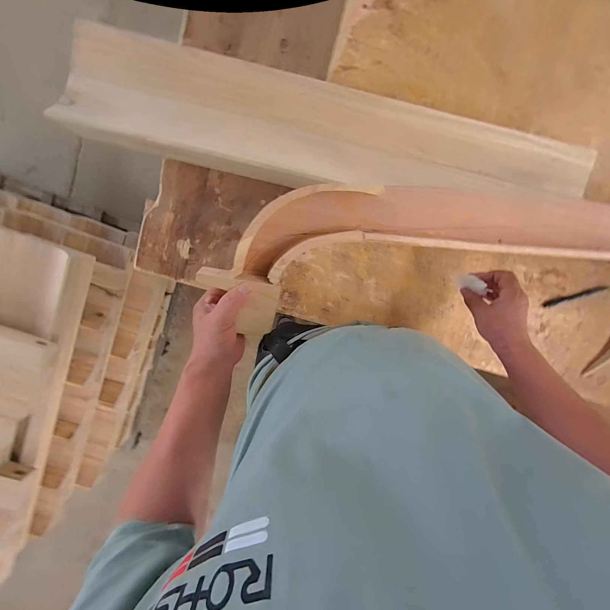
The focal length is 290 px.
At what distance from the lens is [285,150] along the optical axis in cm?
49.7

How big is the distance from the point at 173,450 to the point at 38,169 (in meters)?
1.502

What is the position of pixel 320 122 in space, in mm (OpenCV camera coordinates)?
(27, -312, 498)

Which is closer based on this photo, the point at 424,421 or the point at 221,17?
the point at 424,421

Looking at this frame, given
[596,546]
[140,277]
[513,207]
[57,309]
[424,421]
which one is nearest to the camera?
[596,546]

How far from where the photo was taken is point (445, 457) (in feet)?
0.635

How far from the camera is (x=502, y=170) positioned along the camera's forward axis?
522 millimetres

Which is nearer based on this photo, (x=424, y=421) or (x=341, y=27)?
(x=424, y=421)

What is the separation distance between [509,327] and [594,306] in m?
0.341

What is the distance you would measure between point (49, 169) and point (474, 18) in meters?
1.555

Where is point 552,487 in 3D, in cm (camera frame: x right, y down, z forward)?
(15.1, 11.2, 17.6)

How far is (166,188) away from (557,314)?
836mm

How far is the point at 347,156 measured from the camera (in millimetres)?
518

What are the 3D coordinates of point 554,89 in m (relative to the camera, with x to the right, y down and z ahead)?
(0.466, -0.401, 0.545)

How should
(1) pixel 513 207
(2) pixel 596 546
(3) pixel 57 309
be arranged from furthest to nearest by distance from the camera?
1. (3) pixel 57 309
2. (1) pixel 513 207
3. (2) pixel 596 546

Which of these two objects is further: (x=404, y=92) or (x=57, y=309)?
(x=57, y=309)

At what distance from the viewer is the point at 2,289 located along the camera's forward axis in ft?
2.396

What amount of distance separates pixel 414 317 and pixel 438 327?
2.15 inches

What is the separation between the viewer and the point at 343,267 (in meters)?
0.583

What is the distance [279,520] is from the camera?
16.2cm

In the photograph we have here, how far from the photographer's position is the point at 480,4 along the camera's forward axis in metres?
0.530

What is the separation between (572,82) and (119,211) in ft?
4.615

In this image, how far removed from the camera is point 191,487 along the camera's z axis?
0.332 metres
